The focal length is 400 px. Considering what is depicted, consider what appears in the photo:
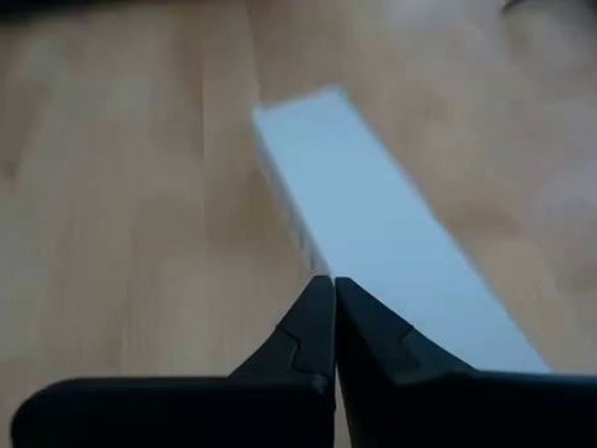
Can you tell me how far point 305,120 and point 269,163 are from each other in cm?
3.0

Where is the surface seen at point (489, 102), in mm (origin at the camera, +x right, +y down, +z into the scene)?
(134, -85, 287)

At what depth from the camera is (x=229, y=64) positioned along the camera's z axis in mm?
338

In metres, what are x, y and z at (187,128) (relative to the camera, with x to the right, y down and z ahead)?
(-0.081, -0.069, 0.293)

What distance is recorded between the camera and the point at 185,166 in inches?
10.64

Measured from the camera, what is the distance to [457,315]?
0.480 feet

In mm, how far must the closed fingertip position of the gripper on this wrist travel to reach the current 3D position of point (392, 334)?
38

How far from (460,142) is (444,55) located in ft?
0.330

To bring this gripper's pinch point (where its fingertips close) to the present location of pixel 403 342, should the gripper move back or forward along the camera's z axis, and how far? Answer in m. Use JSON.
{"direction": "back", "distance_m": 0.040}

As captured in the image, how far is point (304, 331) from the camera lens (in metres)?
0.073

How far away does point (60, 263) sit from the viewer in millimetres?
231

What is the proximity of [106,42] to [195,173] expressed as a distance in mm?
211

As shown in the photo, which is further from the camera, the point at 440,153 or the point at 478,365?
the point at 440,153

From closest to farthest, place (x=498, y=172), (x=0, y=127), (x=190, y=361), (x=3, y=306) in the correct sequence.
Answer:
(x=190, y=361) < (x=3, y=306) < (x=498, y=172) < (x=0, y=127)

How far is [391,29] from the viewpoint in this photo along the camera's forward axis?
0.353m

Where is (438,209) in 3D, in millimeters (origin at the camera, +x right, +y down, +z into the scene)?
(80, -8, 235)

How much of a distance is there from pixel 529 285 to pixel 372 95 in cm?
17.0

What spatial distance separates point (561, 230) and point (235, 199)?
185mm

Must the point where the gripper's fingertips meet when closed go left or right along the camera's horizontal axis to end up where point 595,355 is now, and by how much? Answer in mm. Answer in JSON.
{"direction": "right", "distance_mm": 125}

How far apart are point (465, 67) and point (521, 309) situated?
199mm

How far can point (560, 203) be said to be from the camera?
0.763ft

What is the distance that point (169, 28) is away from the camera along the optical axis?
0.383 meters

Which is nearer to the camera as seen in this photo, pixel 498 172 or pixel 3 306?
pixel 3 306

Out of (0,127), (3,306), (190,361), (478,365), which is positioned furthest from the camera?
(0,127)

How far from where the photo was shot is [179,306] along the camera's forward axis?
210 mm

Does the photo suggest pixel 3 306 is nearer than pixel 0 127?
Yes

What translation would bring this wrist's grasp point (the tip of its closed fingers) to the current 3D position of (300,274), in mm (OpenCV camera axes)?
(-7, 8, 107)
